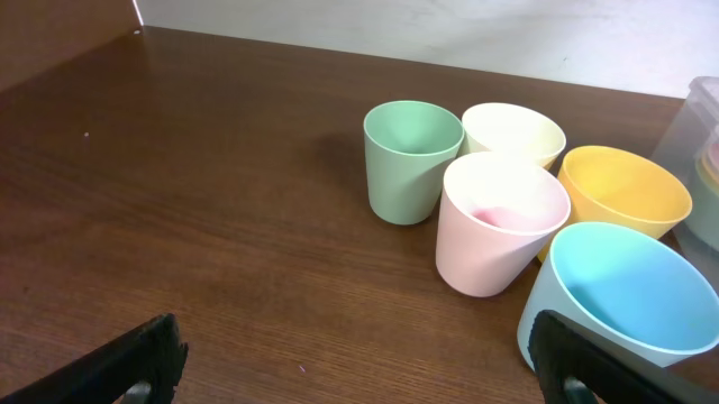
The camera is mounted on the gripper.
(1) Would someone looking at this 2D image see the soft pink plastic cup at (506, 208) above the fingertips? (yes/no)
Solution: Yes.
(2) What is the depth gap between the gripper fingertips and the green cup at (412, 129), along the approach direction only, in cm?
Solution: 23.6 centimeters more.
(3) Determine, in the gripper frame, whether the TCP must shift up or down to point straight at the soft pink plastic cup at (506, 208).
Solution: You'd move down.
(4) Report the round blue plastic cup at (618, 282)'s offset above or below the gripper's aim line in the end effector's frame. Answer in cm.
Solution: The gripper should go 6.8 centimeters down.
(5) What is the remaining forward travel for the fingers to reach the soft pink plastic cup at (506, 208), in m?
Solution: 0.171 meters in the pointing direction.
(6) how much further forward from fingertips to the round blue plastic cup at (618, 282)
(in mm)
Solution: Around 106 millimeters forward.
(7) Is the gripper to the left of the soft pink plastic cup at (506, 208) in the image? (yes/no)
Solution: Yes
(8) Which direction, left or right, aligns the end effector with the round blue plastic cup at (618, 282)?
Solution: My answer: right.
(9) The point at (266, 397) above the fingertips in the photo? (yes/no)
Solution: No.
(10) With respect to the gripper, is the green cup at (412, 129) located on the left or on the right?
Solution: Right.
